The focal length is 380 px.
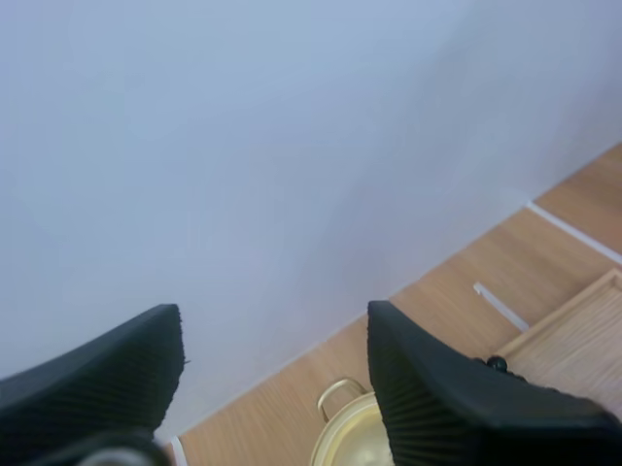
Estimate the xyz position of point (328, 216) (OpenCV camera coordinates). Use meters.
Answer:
(0.011, -0.015, 0.391)

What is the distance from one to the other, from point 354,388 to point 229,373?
158mm

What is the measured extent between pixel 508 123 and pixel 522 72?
6.2 cm

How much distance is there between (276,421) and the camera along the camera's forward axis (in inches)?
18.74

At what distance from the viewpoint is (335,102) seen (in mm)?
313

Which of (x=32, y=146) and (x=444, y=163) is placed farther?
(x=444, y=163)

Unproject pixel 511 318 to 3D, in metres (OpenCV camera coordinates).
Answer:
(0.249, 0.112, 0.483)

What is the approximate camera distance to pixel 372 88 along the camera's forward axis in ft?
1.06

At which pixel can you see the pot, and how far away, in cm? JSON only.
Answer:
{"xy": [352, 435], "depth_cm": 38.1}

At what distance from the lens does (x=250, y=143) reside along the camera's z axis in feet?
0.97

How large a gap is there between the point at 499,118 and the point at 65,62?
0.42 m

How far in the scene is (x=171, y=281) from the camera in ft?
1.11

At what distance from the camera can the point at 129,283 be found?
31.8 cm

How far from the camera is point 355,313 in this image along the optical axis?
1.752 ft

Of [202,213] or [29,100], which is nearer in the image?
[29,100]

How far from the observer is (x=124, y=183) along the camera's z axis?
266 millimetres

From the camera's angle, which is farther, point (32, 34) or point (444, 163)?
point (444, 163)

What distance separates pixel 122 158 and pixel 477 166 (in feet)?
1.31
